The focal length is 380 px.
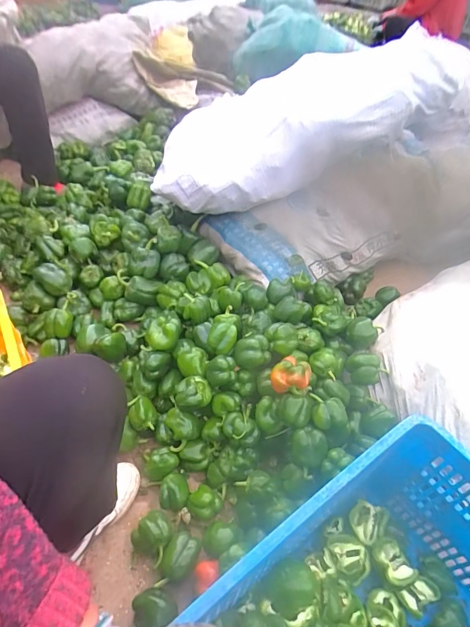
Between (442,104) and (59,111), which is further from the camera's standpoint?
(59,111)

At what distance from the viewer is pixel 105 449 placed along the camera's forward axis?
0.408 m

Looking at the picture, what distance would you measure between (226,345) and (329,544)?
40.5 centimetres

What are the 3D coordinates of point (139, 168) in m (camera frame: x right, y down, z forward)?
(-0.342, -0.520, 1.390)

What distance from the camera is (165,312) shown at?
962 millimetres

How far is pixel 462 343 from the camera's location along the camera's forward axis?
778 millimetres

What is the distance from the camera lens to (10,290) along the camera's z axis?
42.60 inches

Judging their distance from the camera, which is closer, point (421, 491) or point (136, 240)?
point (421, 491)

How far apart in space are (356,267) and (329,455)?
2.077ft

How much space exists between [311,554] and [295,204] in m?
0.821

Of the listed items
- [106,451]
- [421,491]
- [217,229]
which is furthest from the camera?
[217,229]

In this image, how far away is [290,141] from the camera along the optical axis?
966mm

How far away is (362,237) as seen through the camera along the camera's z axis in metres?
1.085

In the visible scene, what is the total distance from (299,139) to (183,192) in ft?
1.038

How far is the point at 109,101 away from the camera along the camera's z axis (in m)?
1.618

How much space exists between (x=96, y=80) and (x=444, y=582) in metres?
1.861

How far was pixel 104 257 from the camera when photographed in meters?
1.106

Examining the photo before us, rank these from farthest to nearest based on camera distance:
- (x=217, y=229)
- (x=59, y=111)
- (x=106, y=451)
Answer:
(x=59, y=111) → (x=217, y=229) → (x=106, y=451)

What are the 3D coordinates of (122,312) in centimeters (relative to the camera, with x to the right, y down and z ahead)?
(-29.6, -0.1, 100.0)

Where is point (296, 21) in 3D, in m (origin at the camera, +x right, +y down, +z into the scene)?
(0.254, -1.198, 1.623)

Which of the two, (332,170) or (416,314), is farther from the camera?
(332,170)

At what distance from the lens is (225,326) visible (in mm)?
787

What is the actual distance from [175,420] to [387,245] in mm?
806
